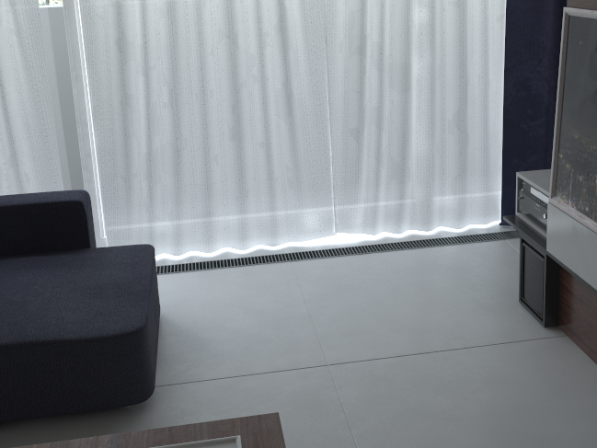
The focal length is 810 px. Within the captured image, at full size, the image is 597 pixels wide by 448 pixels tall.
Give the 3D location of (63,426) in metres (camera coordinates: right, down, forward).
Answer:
(-0.74, 0.63, 2.66)

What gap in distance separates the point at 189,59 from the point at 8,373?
5.78 ft

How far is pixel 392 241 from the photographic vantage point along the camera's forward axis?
162 inches

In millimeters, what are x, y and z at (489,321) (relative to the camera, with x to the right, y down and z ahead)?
(748, 379, 3178)

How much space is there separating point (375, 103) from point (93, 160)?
140 cm

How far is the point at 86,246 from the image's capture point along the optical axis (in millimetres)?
3365

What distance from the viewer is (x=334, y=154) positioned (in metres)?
4.01

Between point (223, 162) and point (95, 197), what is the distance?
0.65 meters

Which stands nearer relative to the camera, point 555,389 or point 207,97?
point 555,389

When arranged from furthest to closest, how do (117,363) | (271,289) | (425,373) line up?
(271,289) > (425,373) > (117,363)

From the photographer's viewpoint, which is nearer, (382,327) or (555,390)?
(555,390)

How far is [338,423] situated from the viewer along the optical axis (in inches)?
101

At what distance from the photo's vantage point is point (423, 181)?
4.11m

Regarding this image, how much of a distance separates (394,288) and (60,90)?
1.83m

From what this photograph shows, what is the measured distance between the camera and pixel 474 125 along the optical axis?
4088 mm

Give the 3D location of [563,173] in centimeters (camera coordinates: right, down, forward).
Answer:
(93, -18, 282)

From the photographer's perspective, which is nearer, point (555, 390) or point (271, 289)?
point (555, 390)

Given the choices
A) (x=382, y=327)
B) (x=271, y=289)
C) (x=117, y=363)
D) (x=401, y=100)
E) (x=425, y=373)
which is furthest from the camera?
(x=401, y=100)

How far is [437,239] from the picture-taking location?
4.09 metres

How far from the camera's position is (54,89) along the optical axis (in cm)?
389

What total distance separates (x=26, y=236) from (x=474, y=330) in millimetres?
1803

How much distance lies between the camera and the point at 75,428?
8.68 ft

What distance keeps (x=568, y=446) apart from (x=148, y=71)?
2427 millimetres
